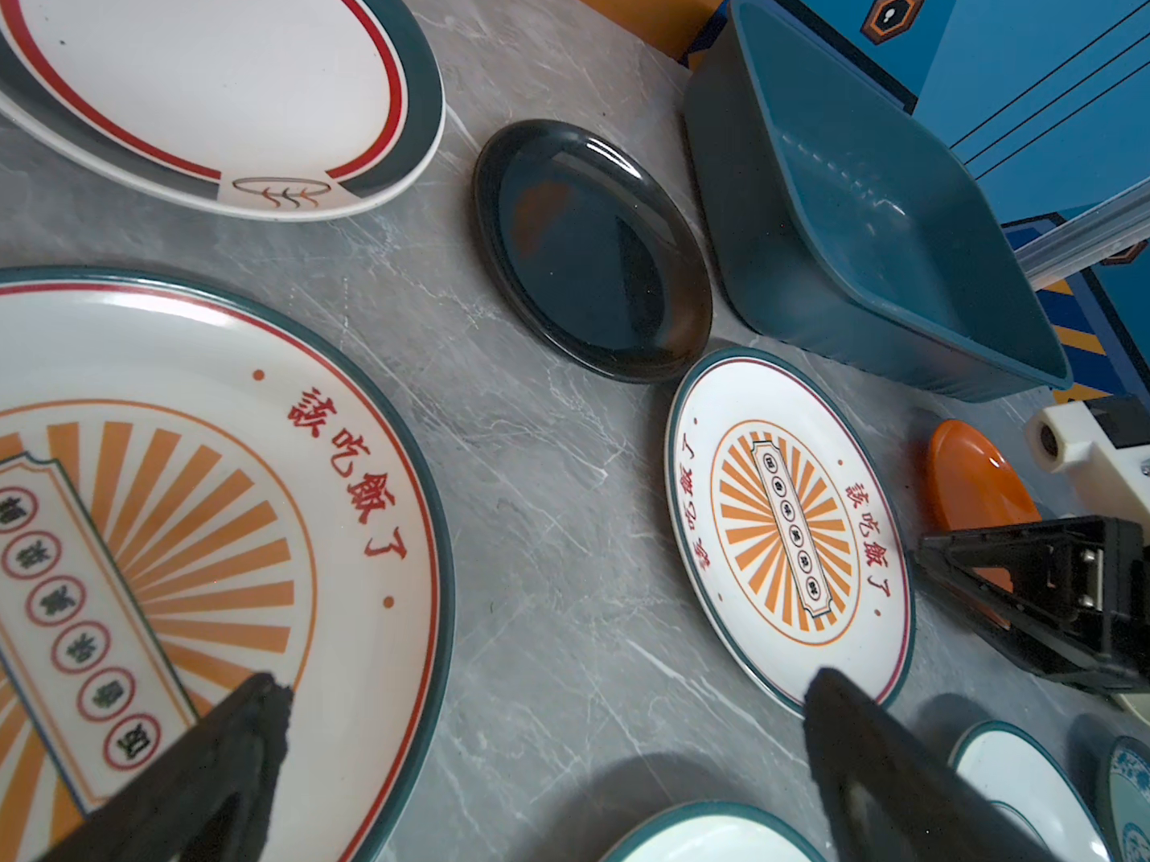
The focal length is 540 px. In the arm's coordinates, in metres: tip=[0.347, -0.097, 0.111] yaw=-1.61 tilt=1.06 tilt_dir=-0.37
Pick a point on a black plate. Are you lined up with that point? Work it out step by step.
Black plate: at (590, 247)
Going straight down, the gripper lands at: (392, 711)
Gap right in the image ≈ 0.083 m
Gap up in the image ≈ 0.210 m
Image right, in the arm's axes = (cos(yaw), sin(yaw)) = (cos(-1.61), sin(-1.61)) = (-0.039, -0.999)
Image up, in the arm's axes = (-sin(yaw), cos(yaw)) = (0.999, -0.039)
Move = gap right · image right + gap up · image up = 0.083 · (-0.039, -0.999) + 0.210 · (0.999, -0.039) = (0.207, -0.091) m
Goal = tip + move = (0.347, -0.097) + (0.207, -0.091) = (0.554, -0.188) m
Distance to move = √(0.207² + (-0.091)²) = 0.226 m
Lined up (within 0.02 m)? 0.226 ≥ 0.02, so no
